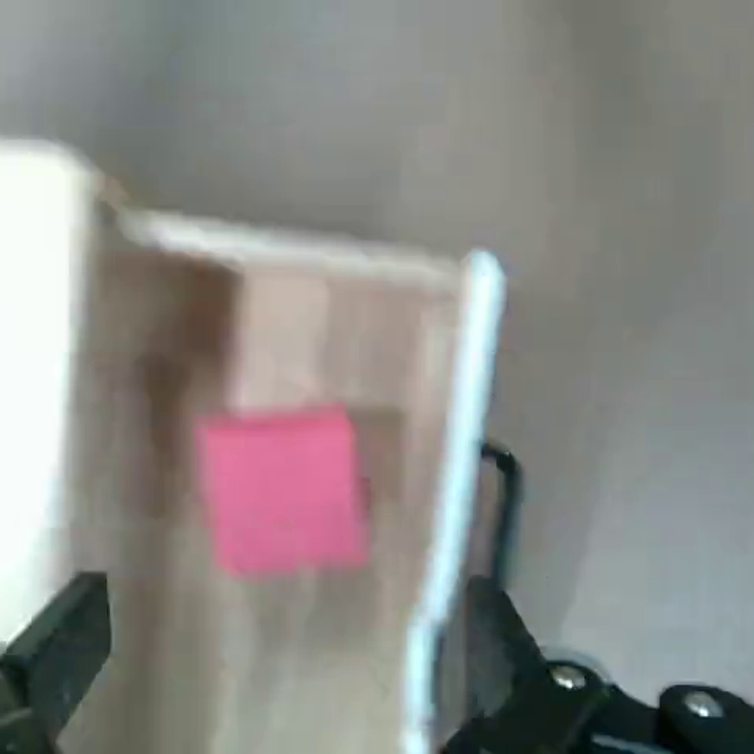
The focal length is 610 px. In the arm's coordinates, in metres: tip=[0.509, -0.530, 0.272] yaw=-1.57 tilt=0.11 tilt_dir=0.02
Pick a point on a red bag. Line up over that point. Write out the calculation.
Red bag: pixel (286, 487)
Going straight down, the gripper lands at: (309, 497)
Offset right in the image ≈ -0.010 m
Offset up in the image ≈ 0.005 m
Image right, in the arm's axes = (cos(yaw), sin(yaw)) = (cos(-1.57), sin(-1.57)) = (0.001, -1.000)
Image up, in the arm's axes = (-sin(yaw), cos(yaw)) = (1.000, 0.001)
Move = offset right × image right + offset up × image up = -0.010 × (0.001, -1.000) + 0.005 × (1.000, 0.001) = (0.005, 0.010) m
Target = tip + move = (0.509, -0.530) + (0.005, 0.010) = (0.514, -0.520) m
Length of the move = √(0.005² + 0.010²) = 0.011 m
Lined up before moving (within 0.02 m)? 0.011 < 0.02, so yes
